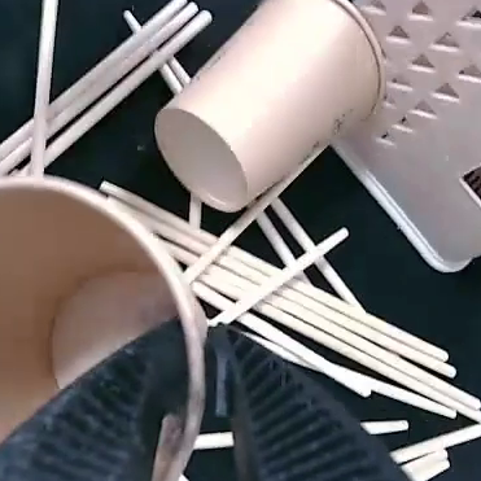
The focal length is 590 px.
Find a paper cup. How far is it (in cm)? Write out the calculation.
Location: (294, 78)
Edges: (193, 192), (357, 10)
Size in pixels = √((357 − 193)² + (192 − 10)²) = 245 px
Actual size ≈ 10.1 cm
Depth = focal length × actual size ÷ size in pixels = 590 × 10.1 ÷ 245 = 24.3 cm
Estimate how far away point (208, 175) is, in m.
0.248
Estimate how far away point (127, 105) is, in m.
0.280
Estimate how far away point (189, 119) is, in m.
0.230
